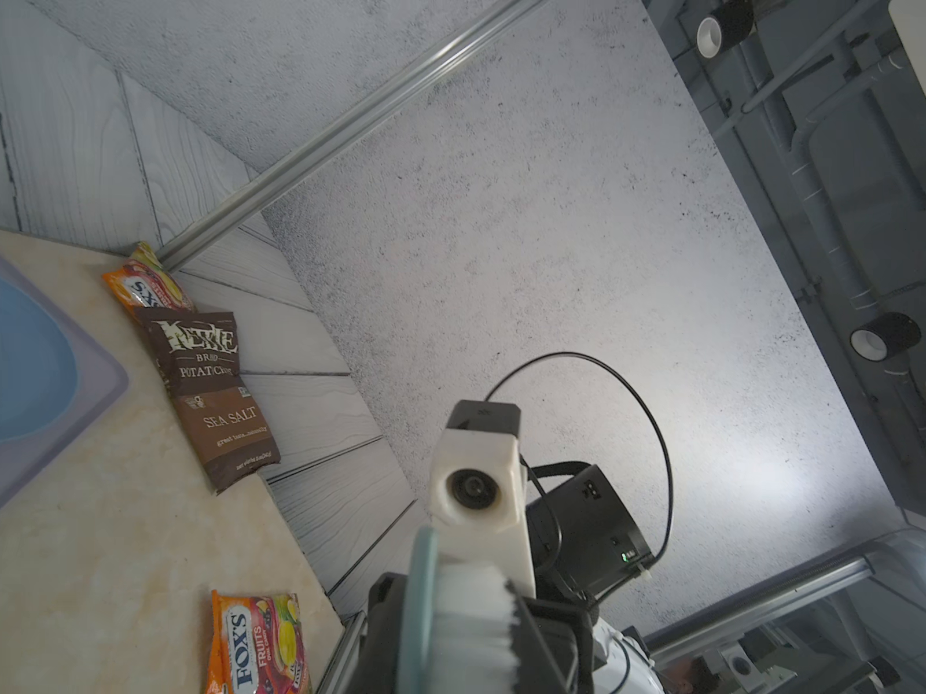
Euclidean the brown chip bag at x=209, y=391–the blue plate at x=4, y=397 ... 9 inches
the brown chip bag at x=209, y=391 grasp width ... 4 inches
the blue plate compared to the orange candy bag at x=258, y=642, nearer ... the blue plate
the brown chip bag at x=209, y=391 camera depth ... 23 inches
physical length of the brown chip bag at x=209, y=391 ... 10 inches
